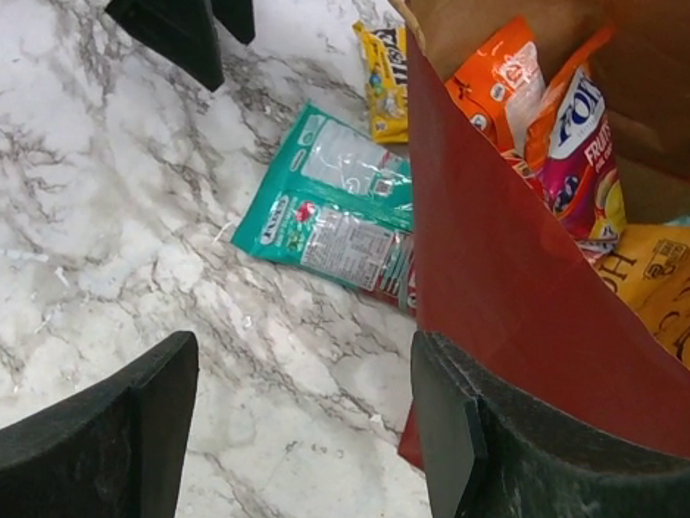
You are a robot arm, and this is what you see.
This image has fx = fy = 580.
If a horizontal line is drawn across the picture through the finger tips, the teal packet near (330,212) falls above it.
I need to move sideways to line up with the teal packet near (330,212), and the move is 1.0 centimeters to the right.
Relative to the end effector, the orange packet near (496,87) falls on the right.
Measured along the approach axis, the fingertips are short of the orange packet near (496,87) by 24.2 centimeters.
